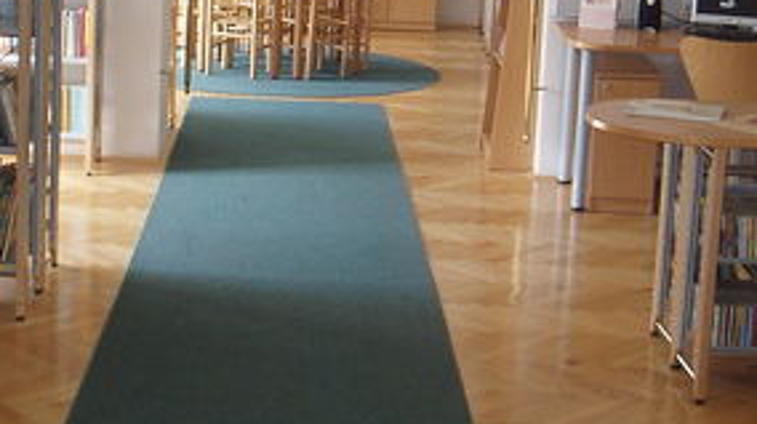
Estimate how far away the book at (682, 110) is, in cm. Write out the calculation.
Endpoints: (625, 107), (726, 113)
Real size ≈ 34.1 cm
Size in the image = √((726 - 625)² + (113 - 107)²) = 101 px
Focal length ≈ 1600 px
Distance from the camera = focal length · real size / size in the image = 1600 · 34.1 / 101 = 540.2 cm
